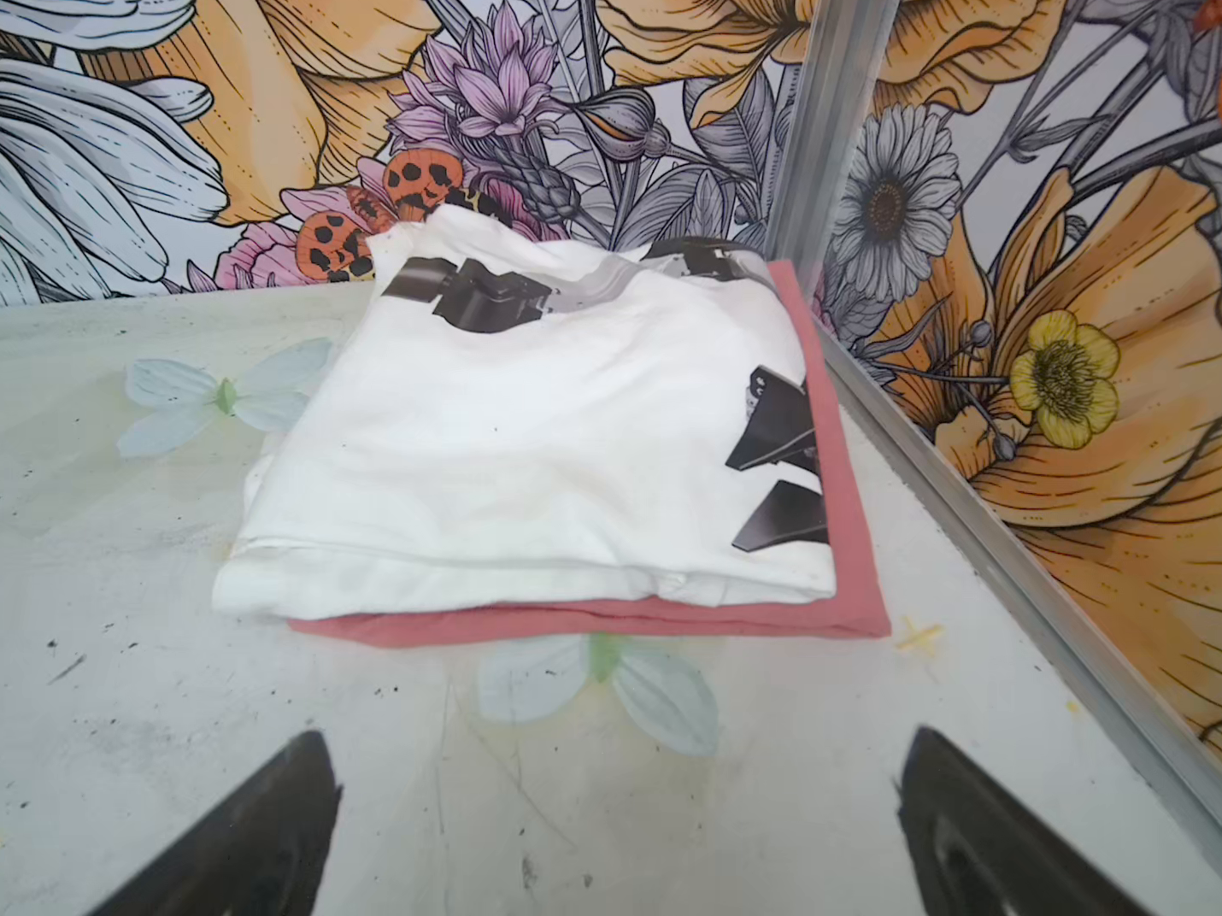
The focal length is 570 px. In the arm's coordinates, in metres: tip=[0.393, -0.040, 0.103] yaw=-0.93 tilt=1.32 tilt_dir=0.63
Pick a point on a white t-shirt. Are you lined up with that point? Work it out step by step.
White t-shirt: pixel (505, 466)
Where the gripper would land if lowered vertically: (595, 914)
Error right in the image ≈ -0.037 m
Error up in the image ≈ 0.121 m
Image right, in the arm's axes = (cos(yaw), sin(yaw)) = (cos(-0.93), sin(-0.93)) = (0.598, -0.802)
Image up, in the arm's axes = (-sin(yaw), cos(yaw)) = (0.802, 0.598)
Move = error right × image right + error up × image up = -0.037 × (0.598, -0.802) + 0.121 × (0.802, 0.598) = (0.075, 0.102) m
New position = tip + move = (0.393, -0.040) + (0.075, 0.102) = (0.468, 0.062) m
Distance to move = √(0.075² + 0.102²) = 0.127 m
Lined up (within 0.02 m)? 0.127 ≥ 0.02, so no
